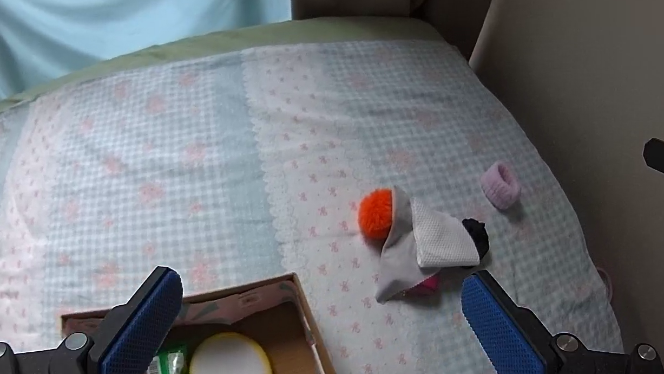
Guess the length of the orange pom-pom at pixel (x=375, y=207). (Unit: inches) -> close to 2.7 inches
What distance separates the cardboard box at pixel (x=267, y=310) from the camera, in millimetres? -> Looks like 421 millimetres.
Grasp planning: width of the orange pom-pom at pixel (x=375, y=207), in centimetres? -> 5.0 centimetres, roughly.
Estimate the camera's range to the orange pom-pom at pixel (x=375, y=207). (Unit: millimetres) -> I'd estimate 464 millimetres.
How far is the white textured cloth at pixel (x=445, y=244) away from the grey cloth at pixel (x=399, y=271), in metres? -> Around 0.074 metres.
